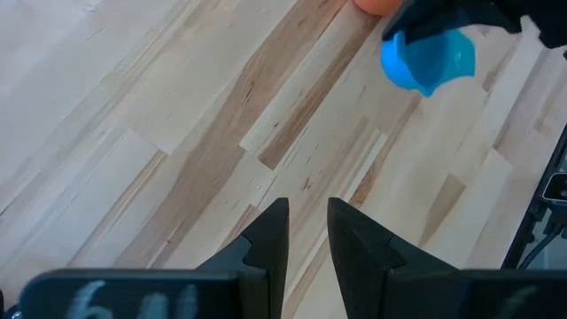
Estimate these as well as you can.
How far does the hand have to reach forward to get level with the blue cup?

Close to 13.6 cm.

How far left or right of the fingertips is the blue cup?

Looks like 9.6 cm to the right.

